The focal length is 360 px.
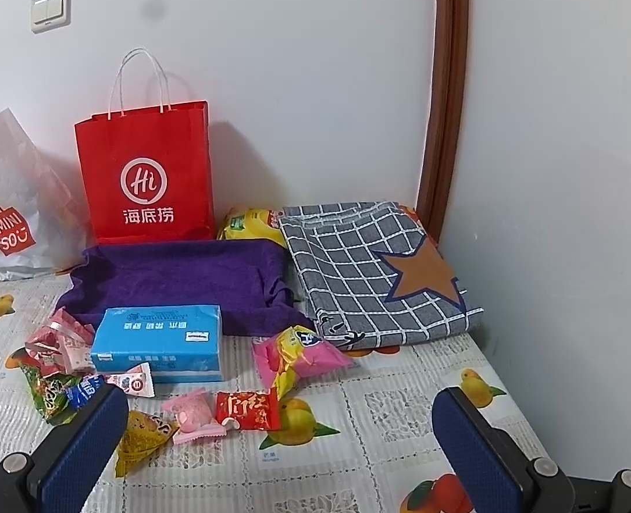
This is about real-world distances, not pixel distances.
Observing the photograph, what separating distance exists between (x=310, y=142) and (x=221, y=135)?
17.7 cm

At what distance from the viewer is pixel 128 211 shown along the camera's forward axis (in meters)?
0.57

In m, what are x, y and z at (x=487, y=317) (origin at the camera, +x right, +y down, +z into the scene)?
(0.341, 0.112, 0.641)

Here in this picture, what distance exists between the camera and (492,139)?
23.22 inches

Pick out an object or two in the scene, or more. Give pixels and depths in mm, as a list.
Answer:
- pink-and-yellow packet (296, 355): 375 mm
- pink candy (192, 414): 327 mm
- red packet (248, 408): 344 mm
- blue tissue box (158, 342): 364 mm

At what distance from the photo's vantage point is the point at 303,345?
38.6cm

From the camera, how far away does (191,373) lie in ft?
1.24

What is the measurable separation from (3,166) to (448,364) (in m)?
0.75

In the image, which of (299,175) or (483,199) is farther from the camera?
(299,175)

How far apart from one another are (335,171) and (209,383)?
0.51 m

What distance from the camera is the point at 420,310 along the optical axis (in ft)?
1.68

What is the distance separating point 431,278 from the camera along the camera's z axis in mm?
566

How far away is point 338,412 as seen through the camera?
37.5cm

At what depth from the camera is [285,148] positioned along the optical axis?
2.286 ft

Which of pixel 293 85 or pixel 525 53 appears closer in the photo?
pixel 525 53

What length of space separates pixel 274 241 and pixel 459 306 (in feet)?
1.08

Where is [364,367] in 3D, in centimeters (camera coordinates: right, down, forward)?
(6.4, 14.0, 43.7)

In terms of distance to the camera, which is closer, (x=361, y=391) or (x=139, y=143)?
(x=361, y=391)
